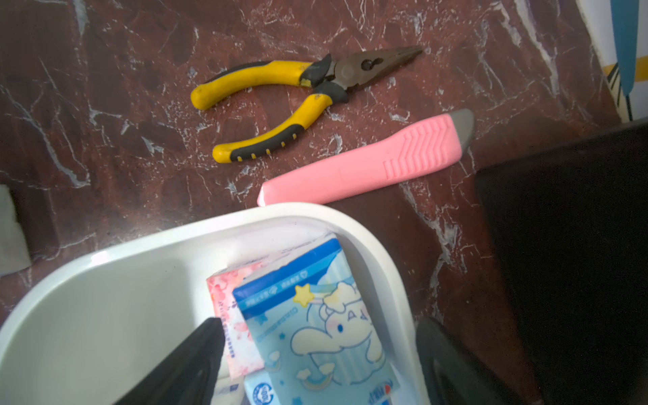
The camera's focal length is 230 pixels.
To grab the long pink bar from the side while staying clear of the light blue cartoon pack, approach from its left or right side, camera's view?
right

If the image were cropped to keep only x < width / 2, would the long pink bar be cut out?
yes

If they were matching objects, which would take up more pixels in this wrist-camera shot, the light blue cartoon pack or the long pink bar?
the light blue cartoon pack

If your eyes travel up the frame, which of the light blue cartoon pack or the long pink bar is the final one they meet?
the long pink bar

If the camera were focused on the long pink bar, would switching to the light blue cartoon pack mean focusing farther away?
no

